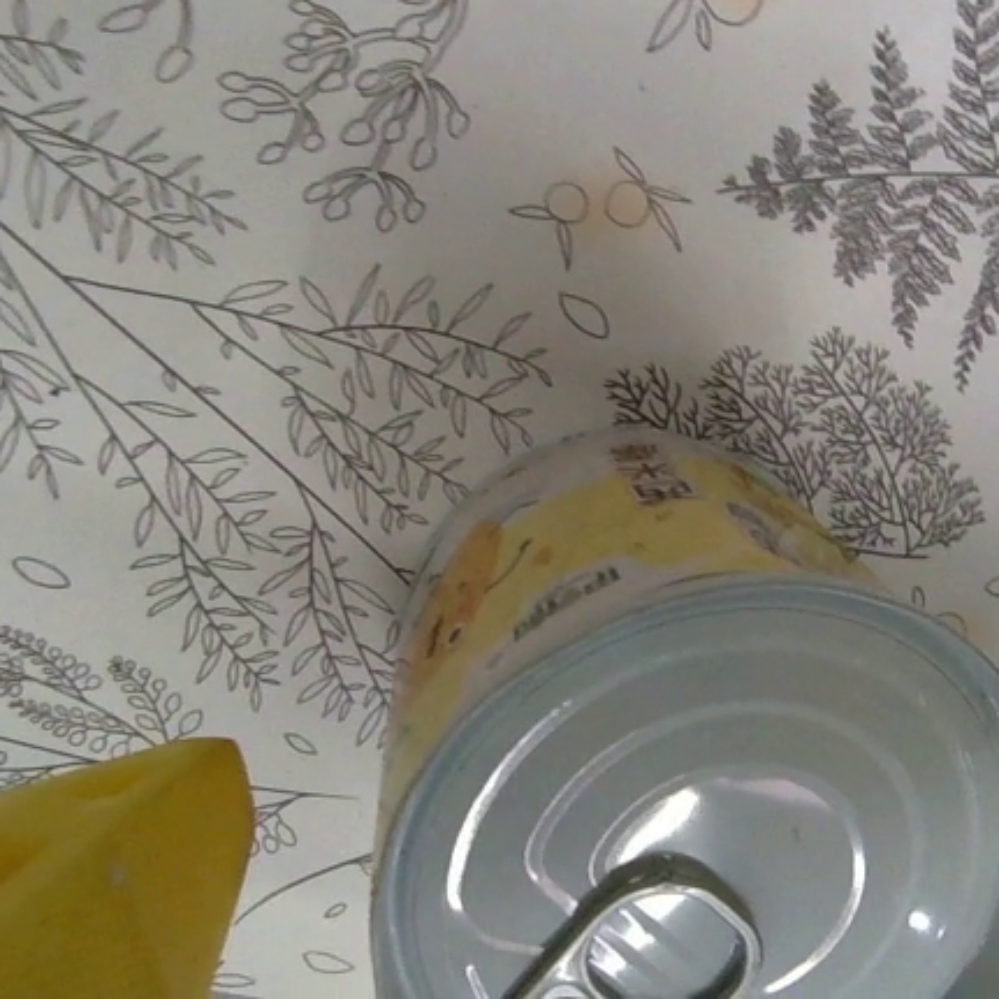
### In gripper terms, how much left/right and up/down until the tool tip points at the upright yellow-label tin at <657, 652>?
Right: 0.1 inches, then up: 0.6 inches.

